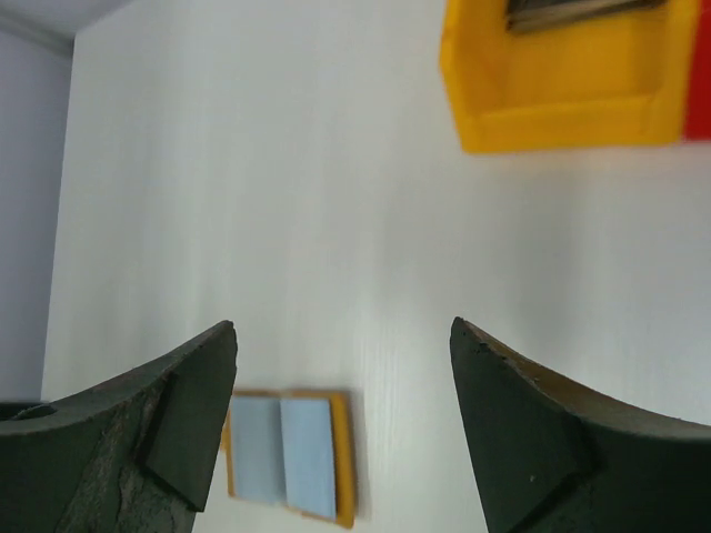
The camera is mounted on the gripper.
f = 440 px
am i left of the yellow tray seen at (596, 82)
Yes or no?
yes
With 0.1m more along my pointing direction, would I still be short of the yellow tray seen at (596, 82)? Yes or no?
yes
